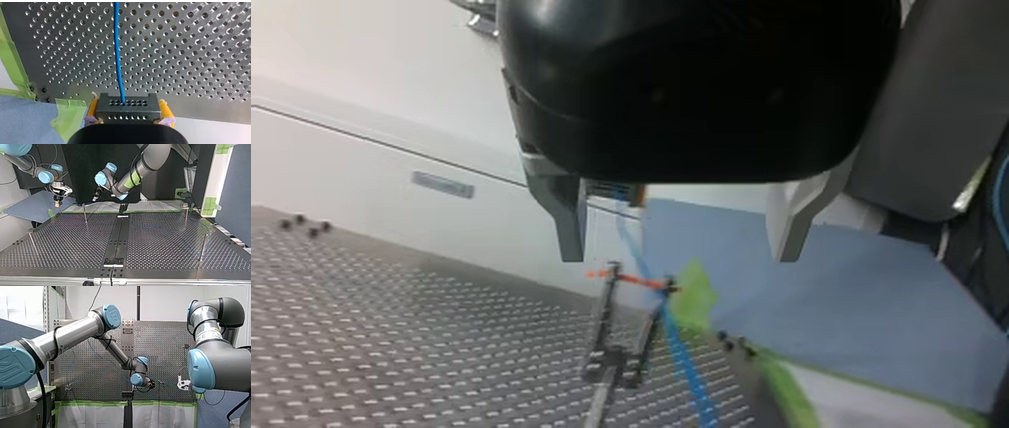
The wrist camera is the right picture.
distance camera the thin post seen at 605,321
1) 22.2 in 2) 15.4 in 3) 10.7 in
3) 10.7 in
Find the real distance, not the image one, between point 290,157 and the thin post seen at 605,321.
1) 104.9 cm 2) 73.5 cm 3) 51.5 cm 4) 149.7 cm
1) 104.9 cm
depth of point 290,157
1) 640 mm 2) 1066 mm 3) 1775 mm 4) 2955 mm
2) 1066 mm
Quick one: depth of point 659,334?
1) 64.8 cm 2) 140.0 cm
1) 64.8 cm
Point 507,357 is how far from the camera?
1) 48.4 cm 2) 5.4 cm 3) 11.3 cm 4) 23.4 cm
1) 48.4 cm
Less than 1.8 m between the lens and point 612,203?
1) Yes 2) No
1) Yes
